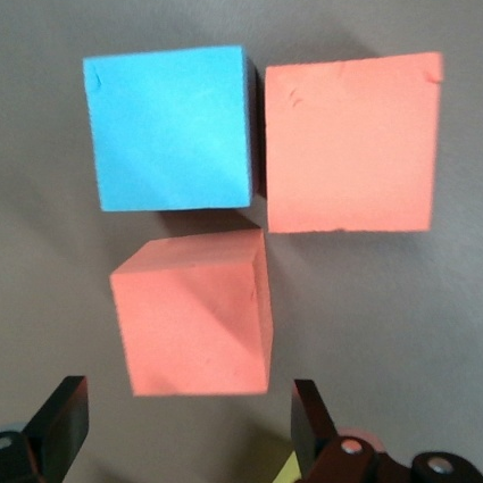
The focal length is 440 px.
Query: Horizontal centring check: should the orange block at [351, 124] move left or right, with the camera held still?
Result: Left
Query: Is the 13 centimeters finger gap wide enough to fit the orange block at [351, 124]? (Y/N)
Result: Y
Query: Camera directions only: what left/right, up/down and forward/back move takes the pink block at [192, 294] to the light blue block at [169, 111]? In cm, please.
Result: Left 1 centimeter / up 7 centimeters / back 1 centimeter
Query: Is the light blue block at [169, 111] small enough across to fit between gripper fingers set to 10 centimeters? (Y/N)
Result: Y
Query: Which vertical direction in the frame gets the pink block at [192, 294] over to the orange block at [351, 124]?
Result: Up
